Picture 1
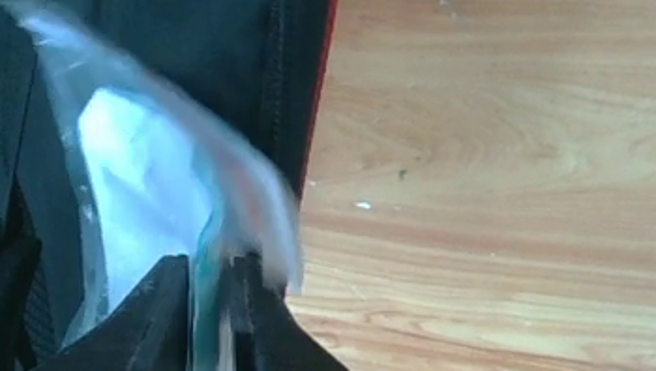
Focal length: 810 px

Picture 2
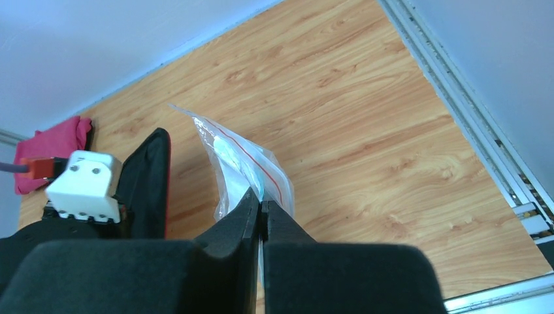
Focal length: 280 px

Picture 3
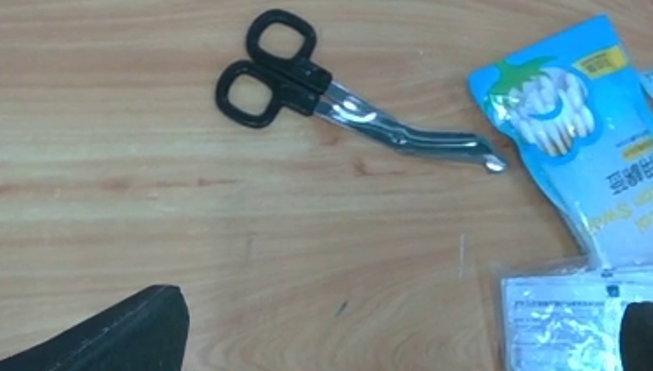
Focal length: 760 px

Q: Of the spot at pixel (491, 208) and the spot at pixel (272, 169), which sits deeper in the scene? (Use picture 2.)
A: spot at pixel (491, 208)
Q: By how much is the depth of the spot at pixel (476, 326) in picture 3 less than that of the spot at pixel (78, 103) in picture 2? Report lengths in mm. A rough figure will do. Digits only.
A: 505
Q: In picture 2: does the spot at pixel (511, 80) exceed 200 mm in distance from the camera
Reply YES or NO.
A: YES
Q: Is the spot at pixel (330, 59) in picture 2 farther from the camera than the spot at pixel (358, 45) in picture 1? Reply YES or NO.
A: YES
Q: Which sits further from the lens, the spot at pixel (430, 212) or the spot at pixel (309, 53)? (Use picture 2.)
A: spot at pixel (309, 53)
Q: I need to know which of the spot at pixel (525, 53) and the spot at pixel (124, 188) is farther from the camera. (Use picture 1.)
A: spot at pixel (525, 53)
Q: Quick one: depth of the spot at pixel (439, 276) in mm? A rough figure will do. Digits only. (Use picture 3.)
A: 365
